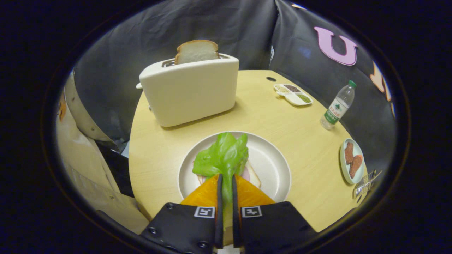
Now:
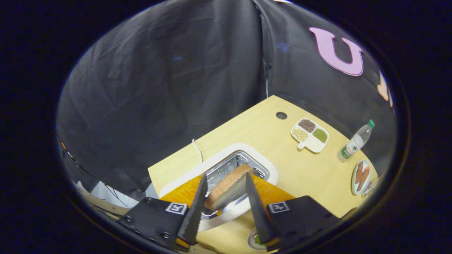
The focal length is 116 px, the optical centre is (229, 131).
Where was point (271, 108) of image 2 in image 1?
[265, 74]
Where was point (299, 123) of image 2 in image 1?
[285, 85]
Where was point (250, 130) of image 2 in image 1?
[239, 80]
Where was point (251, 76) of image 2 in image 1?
[256, 52]
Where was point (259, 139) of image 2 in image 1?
[243, 85]
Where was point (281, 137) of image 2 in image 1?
[264, 88]
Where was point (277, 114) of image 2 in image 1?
[268, 78]
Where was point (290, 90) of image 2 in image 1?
[288, 70]
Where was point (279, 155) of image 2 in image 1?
[256, 96]
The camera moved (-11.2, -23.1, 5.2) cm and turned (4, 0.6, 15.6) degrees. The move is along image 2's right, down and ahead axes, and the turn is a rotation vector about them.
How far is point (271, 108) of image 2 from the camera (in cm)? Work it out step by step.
Match in image 1: (265, 74)
Lens distortion: too large to triangulate
Depth by eye ≈ 53.0 cm
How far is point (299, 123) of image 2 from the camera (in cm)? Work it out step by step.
Match in image 1: (285, 85)
Lens distortion: too large to triangulate
Depth by eye ≈ 41.3 cm
